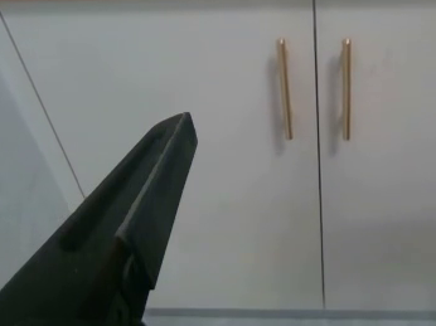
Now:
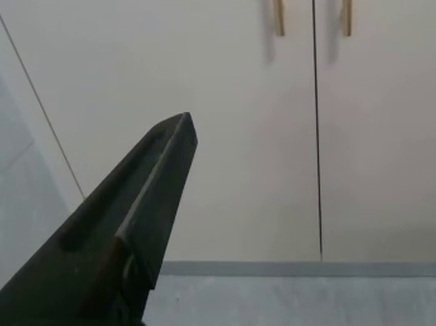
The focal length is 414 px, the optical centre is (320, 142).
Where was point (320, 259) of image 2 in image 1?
[323, 307]
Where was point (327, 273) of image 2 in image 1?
[328, 315]
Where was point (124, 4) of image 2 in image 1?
[153, 109]
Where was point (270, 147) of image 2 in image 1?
[278, 218]
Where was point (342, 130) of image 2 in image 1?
[342, 205]
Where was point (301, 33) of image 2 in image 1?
[307, 131]
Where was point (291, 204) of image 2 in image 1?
[297, 262]
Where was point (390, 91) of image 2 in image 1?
[383, 175]
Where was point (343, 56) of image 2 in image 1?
[343, 148]
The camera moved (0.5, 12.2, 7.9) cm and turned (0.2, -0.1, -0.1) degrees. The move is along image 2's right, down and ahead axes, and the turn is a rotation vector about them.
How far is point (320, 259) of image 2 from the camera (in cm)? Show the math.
In image 1: (323, 307)
Lens distortion: small
Without the rotation = (323, 307) rotated by (-0.2, 0.1, 0.1) degrees = (323, 309)
Parallax in y = 309 - 259 = 50 px
Pixels from centre = 309 - 142 = 167 px
Depth = (focal length * move down - pixels from centre * move ahead) / parallax = (414 * 12.2 - 167 * 7.9) / 50 = (5050.8 - 1319.3) / 50 = 3731.5 / 50 = 74.6 cm
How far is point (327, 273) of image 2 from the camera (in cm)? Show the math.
In image 1: (328, 315)
Lens distortion: small
Without the rotation = (328, 315) rotated by (-0.2, 0.1, 0.1) degrees = (328, 317)
Parallax in y = 317 - 273 = 44 px
Pixels from centre = 317 - 142 = 175 px
Depth = (focal length * move down - pixels from centre * move ahead) / parallax = (414 * 12.2 - 175 * 7.9) / 44 = (5050.8 - 1382.5) / 44 = 3668.3 / 44 = 83.4 cm
